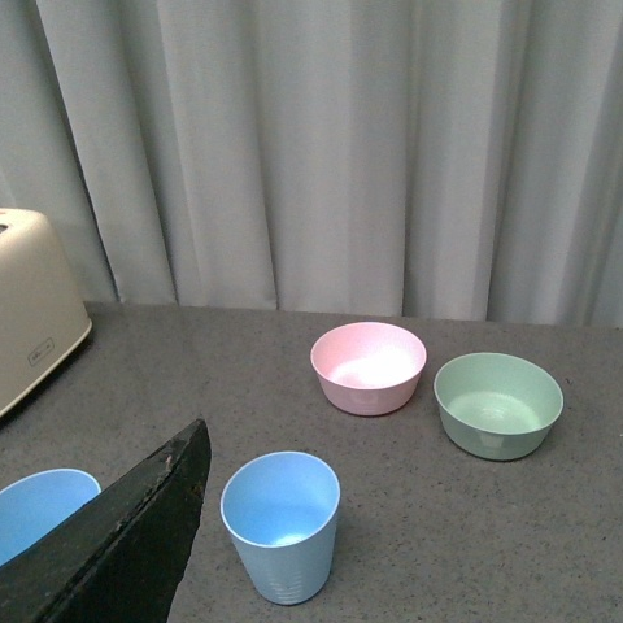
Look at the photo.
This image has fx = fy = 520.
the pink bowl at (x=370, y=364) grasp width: 11.3cm
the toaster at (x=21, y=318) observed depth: 51.9cm
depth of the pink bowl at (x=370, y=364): 58.7cm
